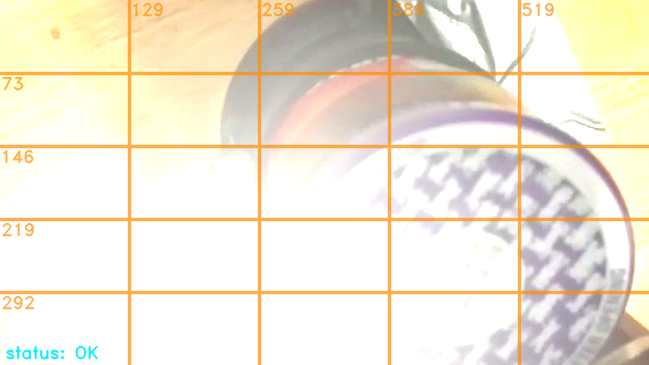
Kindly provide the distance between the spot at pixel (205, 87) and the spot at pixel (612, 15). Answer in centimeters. 14.6 centimetres.
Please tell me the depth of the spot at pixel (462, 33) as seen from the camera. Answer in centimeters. 22.8 centimetres.
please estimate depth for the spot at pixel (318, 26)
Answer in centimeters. 21.6 centimetres.
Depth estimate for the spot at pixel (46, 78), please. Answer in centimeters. 22.6 centimetres.
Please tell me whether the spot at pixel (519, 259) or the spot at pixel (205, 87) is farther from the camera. The spot at pixel (205, 87).
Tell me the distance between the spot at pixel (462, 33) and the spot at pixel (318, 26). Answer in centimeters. 5.1 centimetres.
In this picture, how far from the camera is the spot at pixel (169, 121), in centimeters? 23.3 centimetres.
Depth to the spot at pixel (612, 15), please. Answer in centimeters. 23.3 centimetres.
